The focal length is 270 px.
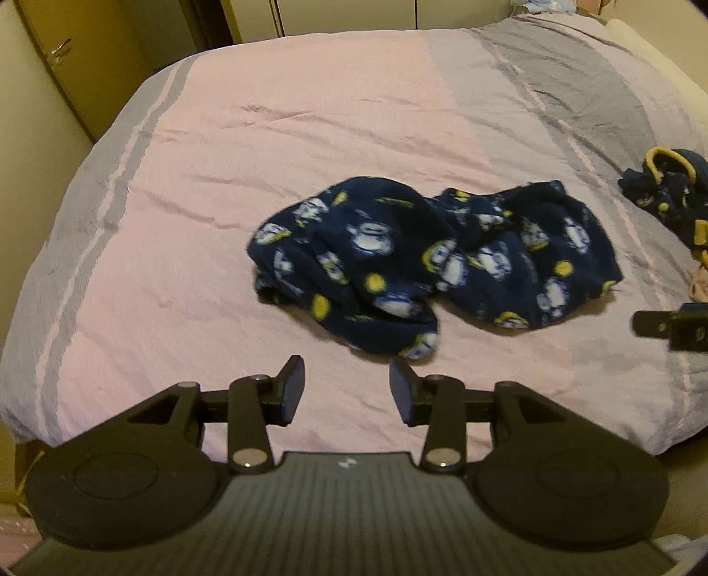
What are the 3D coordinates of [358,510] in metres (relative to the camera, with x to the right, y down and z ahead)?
(0.002, 0.045, 0.041)

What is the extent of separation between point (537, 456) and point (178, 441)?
92mm

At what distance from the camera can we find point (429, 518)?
38 millimetres

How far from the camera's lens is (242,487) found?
0.045 m

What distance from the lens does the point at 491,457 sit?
0.052m

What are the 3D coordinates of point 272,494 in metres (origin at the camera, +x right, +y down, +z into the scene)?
(-0.016, 0.044, 0.045)

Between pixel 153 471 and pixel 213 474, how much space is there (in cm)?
1.6

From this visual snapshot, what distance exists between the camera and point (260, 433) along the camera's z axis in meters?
0.065

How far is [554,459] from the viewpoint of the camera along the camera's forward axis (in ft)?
0.146

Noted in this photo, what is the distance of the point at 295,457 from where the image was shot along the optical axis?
57 millimetres

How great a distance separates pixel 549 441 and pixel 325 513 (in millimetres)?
59

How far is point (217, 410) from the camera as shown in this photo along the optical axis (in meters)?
0.084

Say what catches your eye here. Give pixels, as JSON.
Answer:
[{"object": "navy fleece garment", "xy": [425, 261]}, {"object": "pink-and-grey bedspread", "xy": [221, 146]}]

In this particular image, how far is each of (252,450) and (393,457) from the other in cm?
3.5

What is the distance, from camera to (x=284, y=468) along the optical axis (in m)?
0.053
